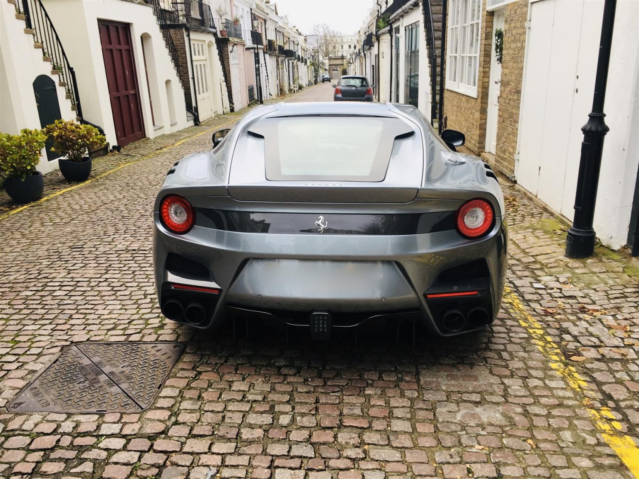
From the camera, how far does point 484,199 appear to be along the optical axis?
10.1 ft

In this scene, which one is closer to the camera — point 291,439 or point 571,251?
point 291,439

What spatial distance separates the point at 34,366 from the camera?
11.7 ft

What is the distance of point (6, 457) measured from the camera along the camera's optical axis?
2662 millimetres

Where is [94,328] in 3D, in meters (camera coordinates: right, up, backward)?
(-1.66, -0.66, -4.11)

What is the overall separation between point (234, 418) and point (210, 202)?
1174 mm

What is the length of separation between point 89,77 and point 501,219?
13151 millimetres

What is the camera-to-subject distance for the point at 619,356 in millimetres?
3572

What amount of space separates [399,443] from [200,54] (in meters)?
24.8

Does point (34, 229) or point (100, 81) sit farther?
point (100, 81)

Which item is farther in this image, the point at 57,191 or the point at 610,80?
the point at 57,191

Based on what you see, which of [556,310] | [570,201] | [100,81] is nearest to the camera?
[556,310]

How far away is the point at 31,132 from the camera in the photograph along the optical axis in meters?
8.83

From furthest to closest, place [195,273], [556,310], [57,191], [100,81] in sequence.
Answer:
[100,81], [57,191], [556,310], [195,273]

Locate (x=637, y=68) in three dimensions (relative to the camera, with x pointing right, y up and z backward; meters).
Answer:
(2.77, 1.49, -4.84)

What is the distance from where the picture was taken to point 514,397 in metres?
3.11

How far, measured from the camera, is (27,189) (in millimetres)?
8781

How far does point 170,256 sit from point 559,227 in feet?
15.2

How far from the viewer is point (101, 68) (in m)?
14.2

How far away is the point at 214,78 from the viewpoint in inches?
1076

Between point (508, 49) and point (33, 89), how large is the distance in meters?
8.92

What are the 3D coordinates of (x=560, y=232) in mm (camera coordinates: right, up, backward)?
(2632, 82, -6078)

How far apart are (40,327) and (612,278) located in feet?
15.3
